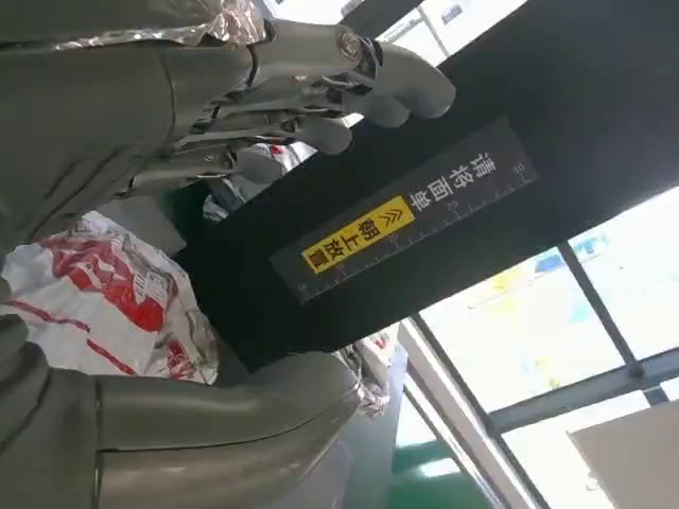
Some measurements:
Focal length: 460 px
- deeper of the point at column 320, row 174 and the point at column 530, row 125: point at column 320, row 174
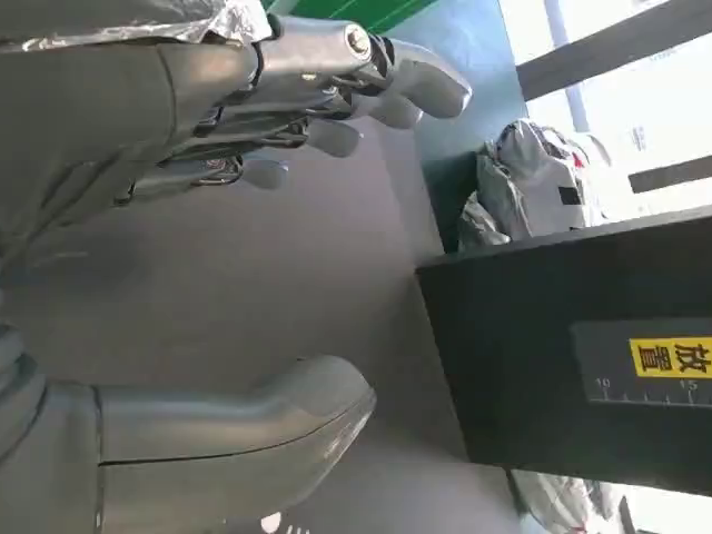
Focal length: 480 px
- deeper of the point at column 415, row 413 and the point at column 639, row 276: point at column 415, row 413
